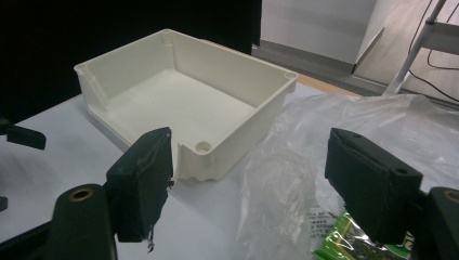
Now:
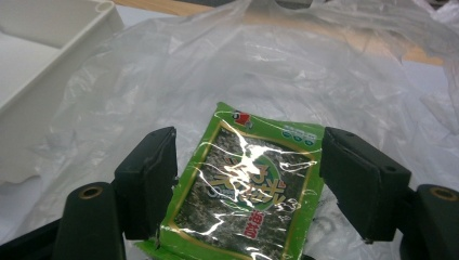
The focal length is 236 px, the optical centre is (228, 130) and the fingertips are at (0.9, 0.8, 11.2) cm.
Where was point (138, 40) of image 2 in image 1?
[320, 105]
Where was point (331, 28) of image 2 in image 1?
out of view
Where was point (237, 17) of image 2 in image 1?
[401, 106]
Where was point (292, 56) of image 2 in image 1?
[436, 144]
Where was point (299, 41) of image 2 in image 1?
[444, 134]
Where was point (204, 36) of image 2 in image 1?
[372, 113]
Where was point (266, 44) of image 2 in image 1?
[416, 130]
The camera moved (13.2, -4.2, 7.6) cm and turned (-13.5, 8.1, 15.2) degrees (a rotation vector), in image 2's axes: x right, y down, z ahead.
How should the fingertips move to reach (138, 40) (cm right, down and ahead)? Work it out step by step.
Match in image 1: (320, 105)
Lens distortion: small
Corrected for the turn = (320, 105) rotated by (13.5, -8.1, -15.2) degrees = (271, 29)
Parallax in x = 271 − 138 = 133 px
Pixels from centre = 271 − 228 = 43 px
Depth = (focal length × move right − pixels from centre × move ahead) ÷ parallax = (236 × 13.2 − 43 × 7.6) ÷ 133 = (3115.2 − 326.8) ÷ 133 = 2788.4 ÷ 133 = 21.0 cm
Right of the camera = (x − centre x) × depth ÷ focal length = (138 − 228) × 21.0 ÷ 236 = -8.0 cm
Down from the camera = (y − centre y) × depth ÷ focal length = (40 − 130) × 21.0 ÷ 236 = -8.0 cm
From the fingertips = (right, down, depth) − fingertips = (-8.0, -8.0, 21.0) − (0.9, 0.8, 11.2) = (-8.9, -8.8, 9.8) cm
Between the fingers? no
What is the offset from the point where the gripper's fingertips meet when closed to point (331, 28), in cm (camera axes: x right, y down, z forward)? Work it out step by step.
Match in image 1: out of view, so can't triangulate
Depth by eye ≈ 20.6 cm
Right of the camera = (x − centre x) × depth ÷ focal length = (331 − 228) × 20.6 ÷ 236 = 9.0 cm
Down from the camera = (y − centre y) × depth ÷ focal length = (28 − 130) × 20.6 ÷ 236 = -8.9 cm
From the fingertips = (right, down, depth) − fingertips = (9.0, -8.9, 20.6) − (0.9, 0.8, 11.2) = (8.1, -9.7, 9.4) cm
Between the fingers? no
